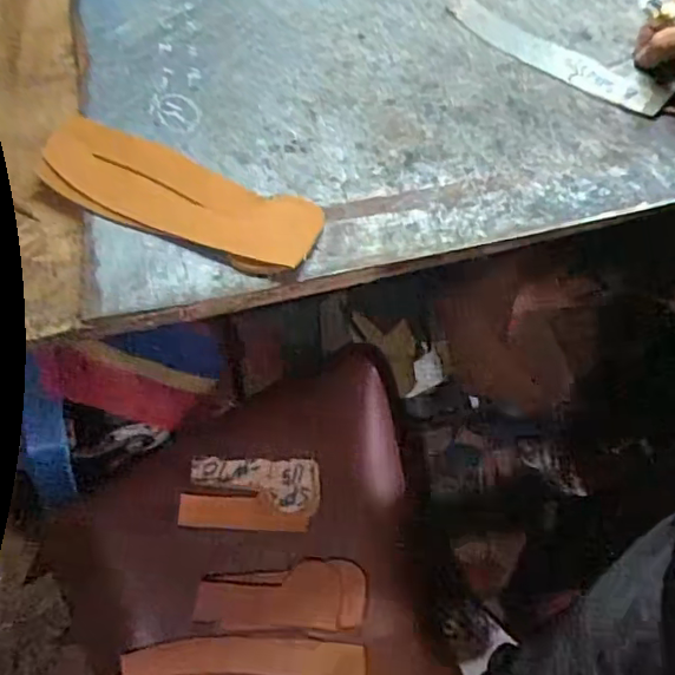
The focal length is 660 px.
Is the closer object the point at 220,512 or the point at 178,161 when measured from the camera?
the point at 178,161

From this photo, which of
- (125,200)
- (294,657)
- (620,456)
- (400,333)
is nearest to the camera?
(125,200)

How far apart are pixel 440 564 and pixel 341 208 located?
3.070 ft

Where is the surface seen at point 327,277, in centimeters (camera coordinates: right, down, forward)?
(-0.7, -4.1, 45.7)

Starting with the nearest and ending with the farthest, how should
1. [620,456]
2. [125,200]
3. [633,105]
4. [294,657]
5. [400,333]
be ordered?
[125,200], [633,105], [294,657], [400,333], [620,456]

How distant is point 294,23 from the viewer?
597 millimetres

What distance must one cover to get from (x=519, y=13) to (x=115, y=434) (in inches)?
22.55

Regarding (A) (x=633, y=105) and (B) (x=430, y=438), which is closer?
(A) (x=633, y=105)

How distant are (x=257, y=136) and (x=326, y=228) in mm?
110

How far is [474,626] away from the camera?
3.630 feet

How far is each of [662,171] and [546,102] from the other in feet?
0.358

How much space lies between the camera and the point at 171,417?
0.728 metres

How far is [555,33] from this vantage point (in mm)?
586

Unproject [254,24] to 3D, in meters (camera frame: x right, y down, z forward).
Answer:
(-0.074, -0.280, 0.595)

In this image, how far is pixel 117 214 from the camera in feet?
1.541

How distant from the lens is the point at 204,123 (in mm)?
526

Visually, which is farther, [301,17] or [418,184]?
[301,17]

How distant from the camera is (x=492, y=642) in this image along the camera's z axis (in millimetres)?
1087

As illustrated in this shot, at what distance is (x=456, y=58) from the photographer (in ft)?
1.888

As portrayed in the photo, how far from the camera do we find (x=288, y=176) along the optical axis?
1.636 ft

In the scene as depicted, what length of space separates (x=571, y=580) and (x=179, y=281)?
1.001 metres

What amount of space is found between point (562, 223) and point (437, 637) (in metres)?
0.855

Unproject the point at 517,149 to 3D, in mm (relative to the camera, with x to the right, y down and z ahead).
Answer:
(141, -147, 520)
